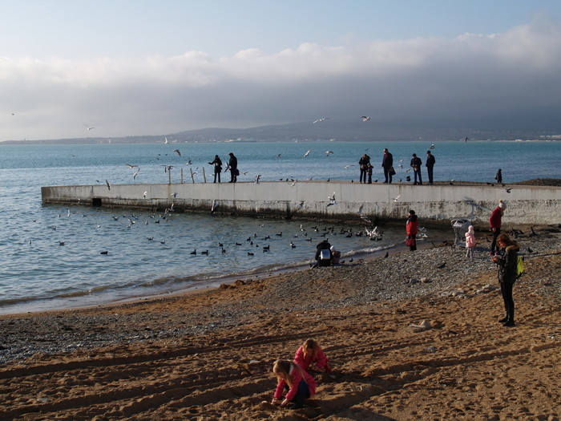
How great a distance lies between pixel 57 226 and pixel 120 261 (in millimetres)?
12117

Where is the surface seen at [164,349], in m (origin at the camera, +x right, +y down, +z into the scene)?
(-1.62, 1.94, 8.48)

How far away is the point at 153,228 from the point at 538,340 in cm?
2443

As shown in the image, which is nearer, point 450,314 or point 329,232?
point 450,314

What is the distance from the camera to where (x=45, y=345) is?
29.4 ft

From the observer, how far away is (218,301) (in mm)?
14539

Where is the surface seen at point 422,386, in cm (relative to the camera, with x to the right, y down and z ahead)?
(162, 200, 691)

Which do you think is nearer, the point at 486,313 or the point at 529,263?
the point at 486,313

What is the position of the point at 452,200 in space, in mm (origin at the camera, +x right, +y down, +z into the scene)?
(7241, -405, 25578)

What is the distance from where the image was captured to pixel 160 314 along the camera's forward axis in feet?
41.1

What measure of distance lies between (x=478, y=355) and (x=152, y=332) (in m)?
5.11

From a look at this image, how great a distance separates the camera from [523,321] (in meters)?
9.45

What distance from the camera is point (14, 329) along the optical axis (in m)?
11.0

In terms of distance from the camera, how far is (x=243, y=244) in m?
24.8

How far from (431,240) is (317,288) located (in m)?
9.35

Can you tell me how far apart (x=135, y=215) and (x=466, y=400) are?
3066cm

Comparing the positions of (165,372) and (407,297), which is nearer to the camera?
(165,372)

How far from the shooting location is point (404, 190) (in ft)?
88.4

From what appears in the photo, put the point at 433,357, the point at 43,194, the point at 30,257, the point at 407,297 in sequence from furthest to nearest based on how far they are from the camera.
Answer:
the point at 43,194, the point at 30,257, the point at 407,297, the point at 433,357

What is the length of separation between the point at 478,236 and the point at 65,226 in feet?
69.2

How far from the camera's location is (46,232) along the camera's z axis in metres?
30.7

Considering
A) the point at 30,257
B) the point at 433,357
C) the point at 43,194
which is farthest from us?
the point at 43,194

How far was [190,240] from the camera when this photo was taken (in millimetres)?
26469
